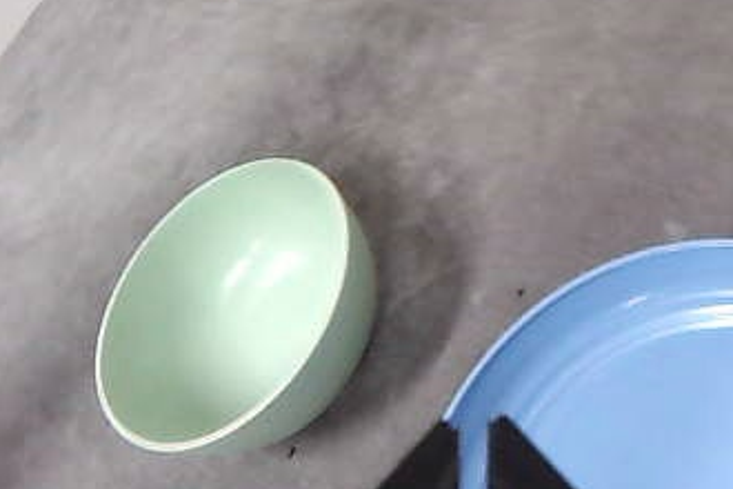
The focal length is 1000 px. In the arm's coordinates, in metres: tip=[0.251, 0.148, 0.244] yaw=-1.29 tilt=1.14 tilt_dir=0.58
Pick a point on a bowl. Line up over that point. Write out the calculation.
Bowl: at (234, 303)
Where the gripper would land: below the image
Offset right in the image ≈ -0.252 m
Offset up in the image ≈ 0.215 m
Image right, in the arm's axes = (cos(yaw), sin(yaw)) = (cos(-1.29), sin(-1.29)) = (0.277, -0.961)
Image up, in the arm's axes = (-sin(yaw), cos(yaw)) = (0.961, 0.277)
Move = offset right × image right + offset up × image up = -0.252 × (0.277, -0.961) + 0.215 × (0.961, 0.277) = (0.137, 0.302) m
New position = tip + move = (0.251, 0.148) + (0.137, 0.302) = (0.388, 0.450) m
Length of the move = √(0.137² + 0.302²) = 0.332 m
Already lined up (within 0.02 m)? 0.332 ≥ 0.02, so no
